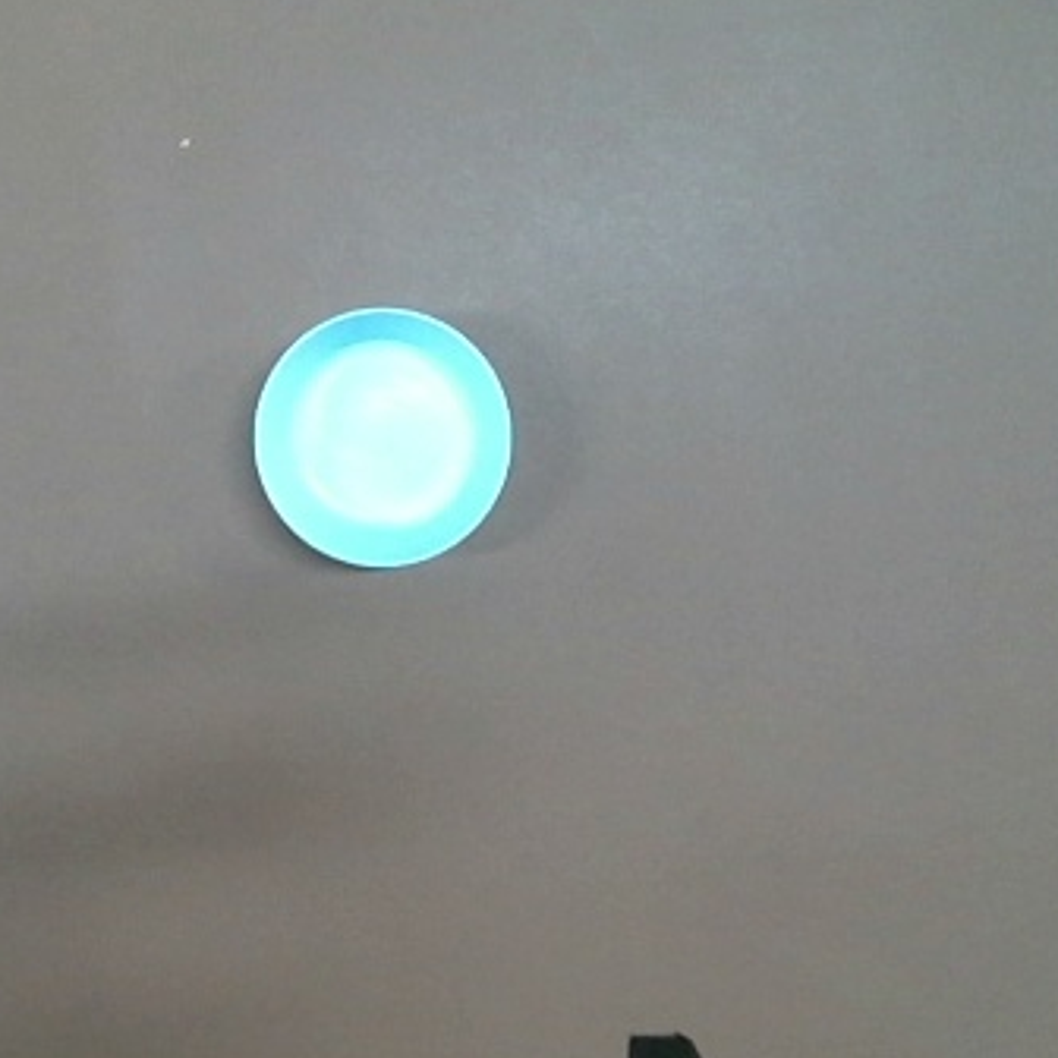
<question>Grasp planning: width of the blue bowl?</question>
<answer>Close to 123 mm.</answer>
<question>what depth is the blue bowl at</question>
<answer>Roughly 607 mm.</answer>
